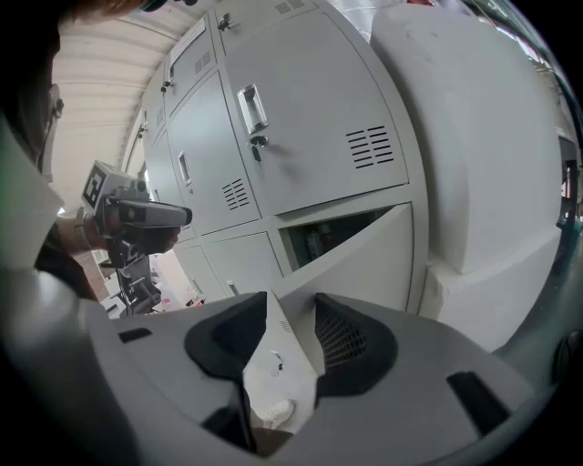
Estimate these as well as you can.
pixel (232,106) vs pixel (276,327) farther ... Pixel (276,327)
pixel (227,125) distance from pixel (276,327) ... 25.1 inches
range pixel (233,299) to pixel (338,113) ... 11.0 inches
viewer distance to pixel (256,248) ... 13.4 inches
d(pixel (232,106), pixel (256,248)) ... 13.5 inches
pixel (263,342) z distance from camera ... 21.1 inches
